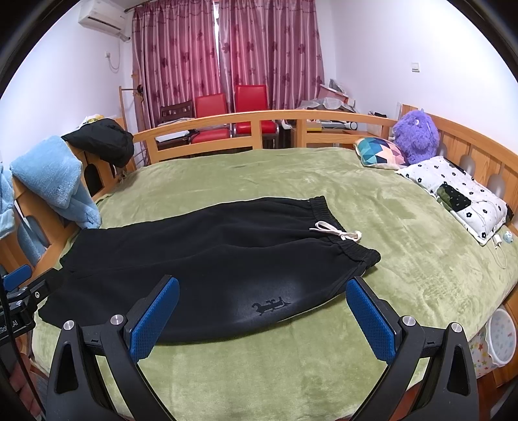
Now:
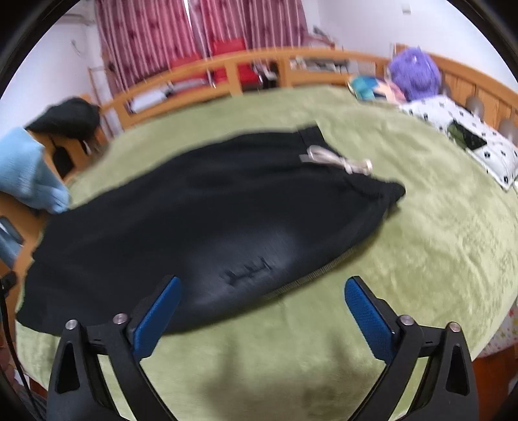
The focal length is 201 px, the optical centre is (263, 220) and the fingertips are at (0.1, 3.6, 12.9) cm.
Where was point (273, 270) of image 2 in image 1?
[287, 305]
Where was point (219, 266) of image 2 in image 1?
[250, 300]
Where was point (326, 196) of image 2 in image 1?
[325, 258]
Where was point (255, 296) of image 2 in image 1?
[275, 319]
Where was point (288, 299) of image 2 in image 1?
[294, 323]
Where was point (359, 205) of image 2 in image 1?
[346, 266]
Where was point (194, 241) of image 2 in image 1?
[232, 281]
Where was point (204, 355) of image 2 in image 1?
[240, 355]
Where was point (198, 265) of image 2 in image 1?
[236, 298]
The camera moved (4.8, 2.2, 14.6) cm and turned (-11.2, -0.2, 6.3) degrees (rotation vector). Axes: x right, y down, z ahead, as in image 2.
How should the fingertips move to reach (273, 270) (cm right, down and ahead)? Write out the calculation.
In image 1: (287, 305)
Lens distortion: too large to triangulate
Depth by eye ~ 23.1 cm
Right of the camera ~ 1.2 cm
Down from the camera ~ 5.9 cm
From the fingertips = (right, down, depth) - fingertips = (1.2, 5.9, 23.1) - (0.1, 3.6, 12.9) = (1.1, 2.3, 10.2) cm
If I closed now, would that point be between the fingertips? no
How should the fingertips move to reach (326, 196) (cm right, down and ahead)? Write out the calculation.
In image 1: (325, 258)
Lens distortion: too large to triangulate
Depth by eye ~ 29.6 cm
Right of the camera ~ 9.7 cm
Down from the camera ~ -3.8 cm
From the fingertips = (right, down, depth) - fingertips = (9.7, -3.8, 29.6) - (0.1, 3.6, 12.9) = (9.6, -7.4, 16.7) cm
If I closed now, would that point be between the fingertips? no
